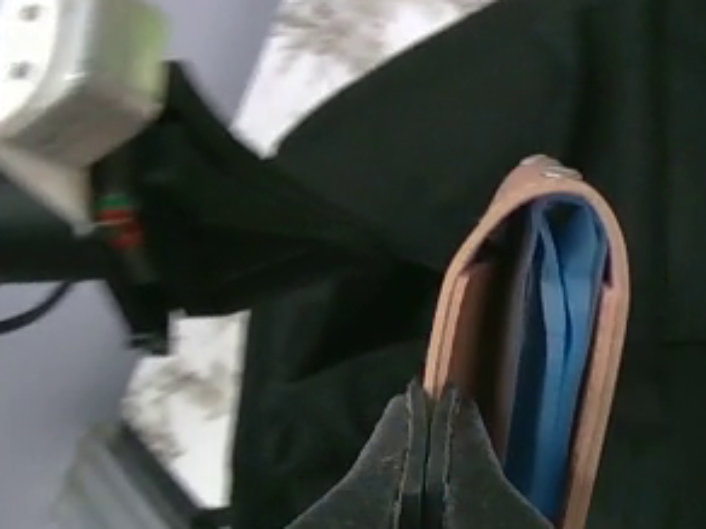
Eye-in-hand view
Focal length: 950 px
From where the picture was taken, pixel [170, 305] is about 37 centimeters away.
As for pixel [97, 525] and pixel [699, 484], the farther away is pixel [97, 525].
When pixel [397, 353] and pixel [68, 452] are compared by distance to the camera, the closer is pixel [397, 353].
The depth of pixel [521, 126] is 41 centimeters.
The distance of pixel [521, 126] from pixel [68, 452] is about 58 centimeters.
